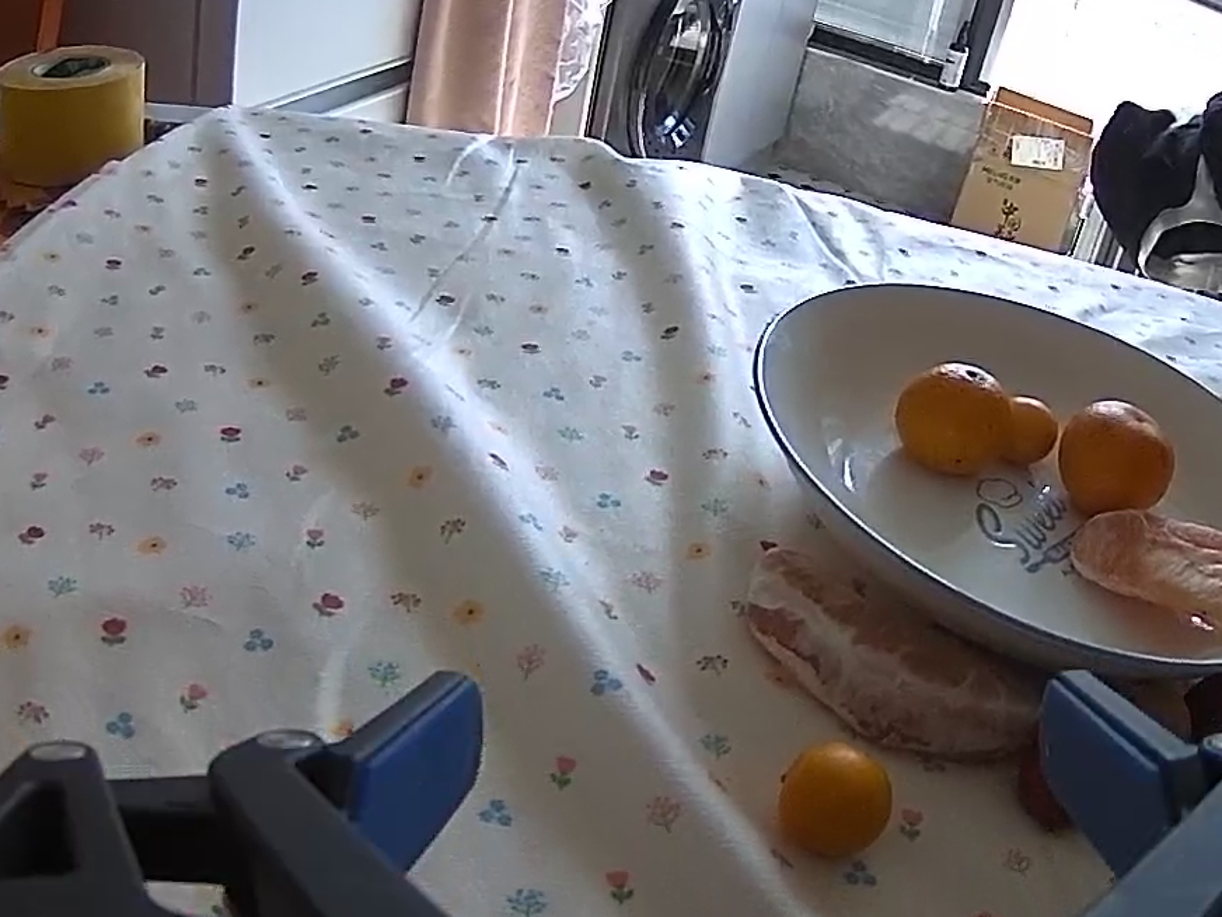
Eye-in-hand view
Input: Can you tell whether the small orange fruit is broader than 50 millimeters?
Output: no
Input: What distance separates the small orange fruit from the camera?
Output: Its depth is about 215 millimeters.
Input: Find the depth of the desk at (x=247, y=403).
Output: About 302 millimeters from the camera.
